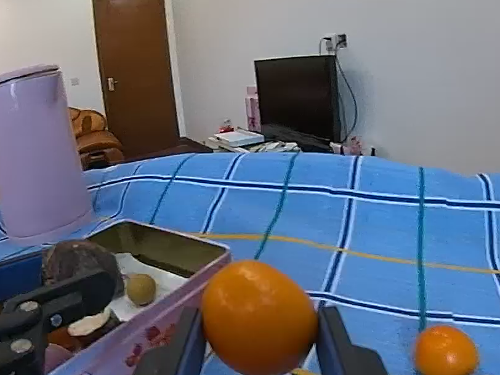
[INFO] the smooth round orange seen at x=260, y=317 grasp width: 3.7 cm
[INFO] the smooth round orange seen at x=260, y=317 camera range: 10.4 cm
